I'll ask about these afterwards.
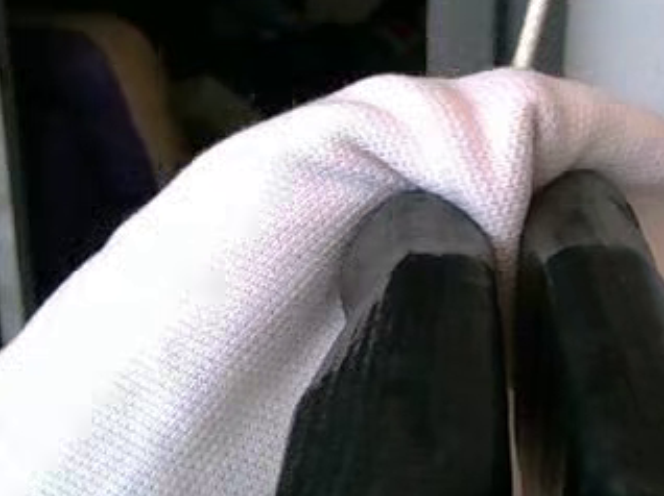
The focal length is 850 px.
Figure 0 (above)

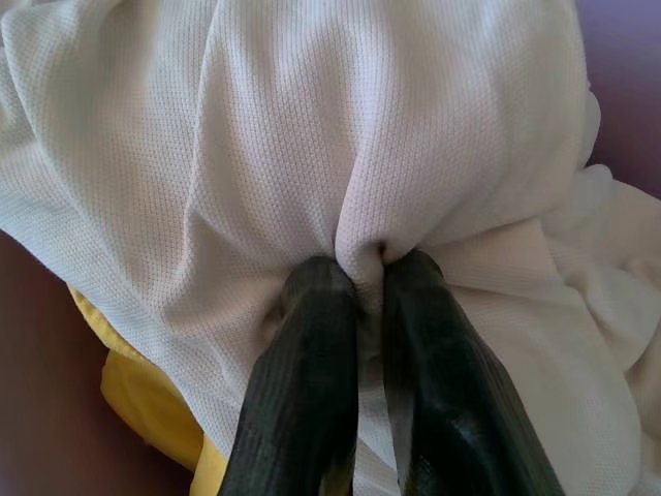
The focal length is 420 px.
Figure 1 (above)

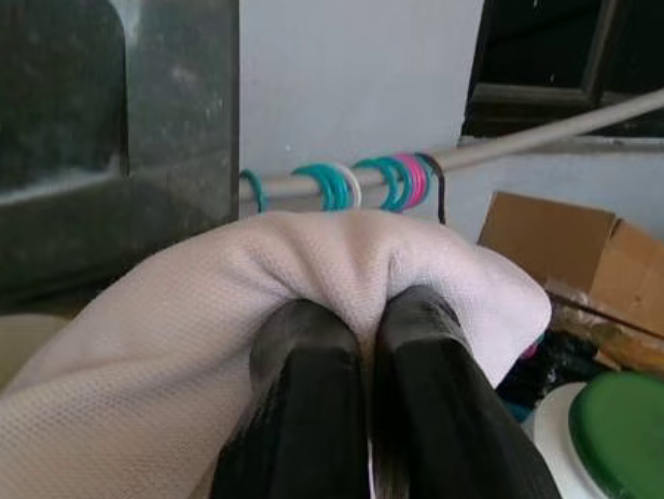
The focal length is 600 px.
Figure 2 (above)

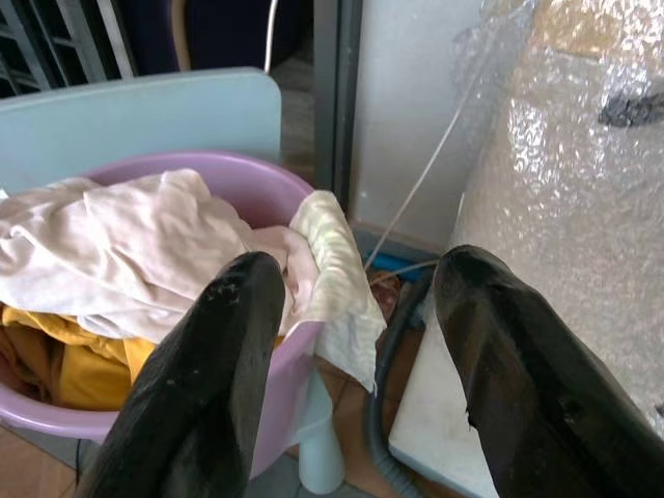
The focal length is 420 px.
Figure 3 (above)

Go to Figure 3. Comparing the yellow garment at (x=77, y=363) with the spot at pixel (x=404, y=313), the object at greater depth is the spot at pixel (x=404, y=313).
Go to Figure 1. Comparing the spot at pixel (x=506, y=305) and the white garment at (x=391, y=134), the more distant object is the spot at pixel (x=506, y=305).
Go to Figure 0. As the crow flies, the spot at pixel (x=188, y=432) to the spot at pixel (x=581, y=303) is 4.2 centimeters.
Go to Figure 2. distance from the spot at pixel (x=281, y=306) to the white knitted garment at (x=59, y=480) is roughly 4.0 centimeters
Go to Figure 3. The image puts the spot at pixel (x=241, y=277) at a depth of 8.0 centimeters.
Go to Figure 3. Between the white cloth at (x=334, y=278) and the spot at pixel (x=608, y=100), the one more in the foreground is the spot at pixel (x=608, y=100).
